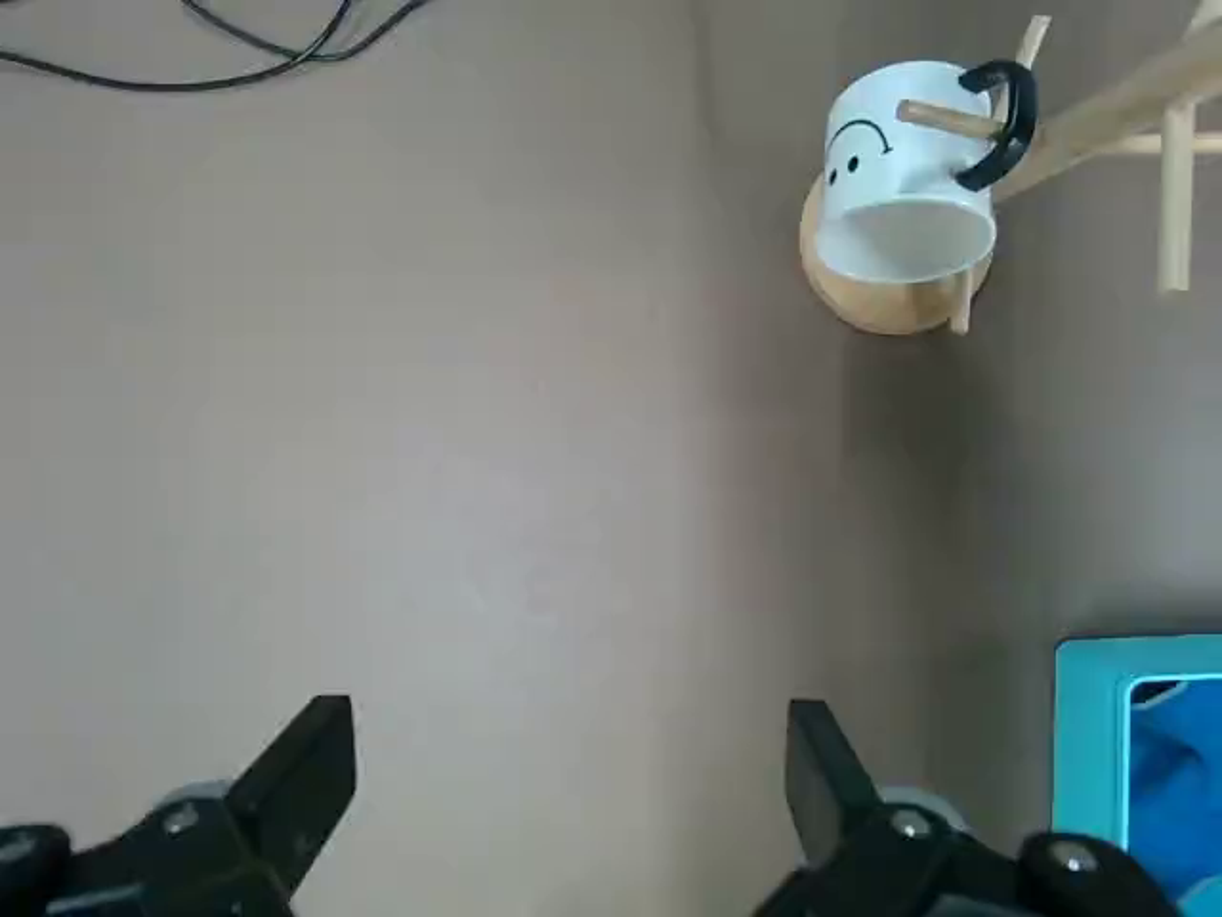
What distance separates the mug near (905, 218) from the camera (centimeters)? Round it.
39 cm
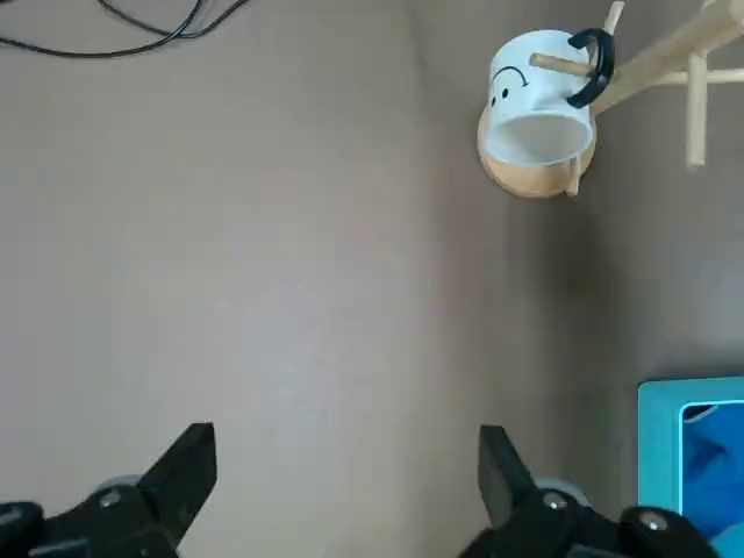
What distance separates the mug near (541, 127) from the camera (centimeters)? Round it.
39 cm
